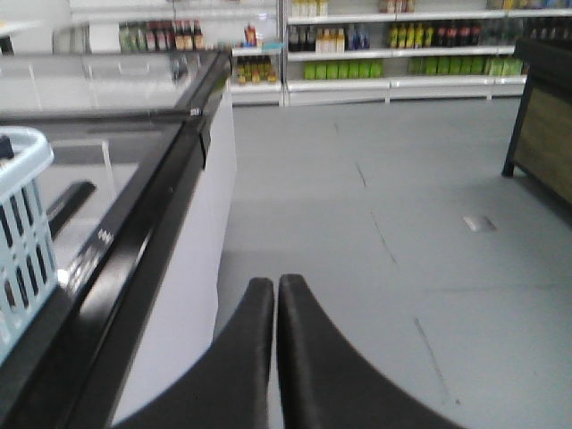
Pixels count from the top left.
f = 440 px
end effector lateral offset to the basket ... left: 7.8 in
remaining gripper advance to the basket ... 8.8 in
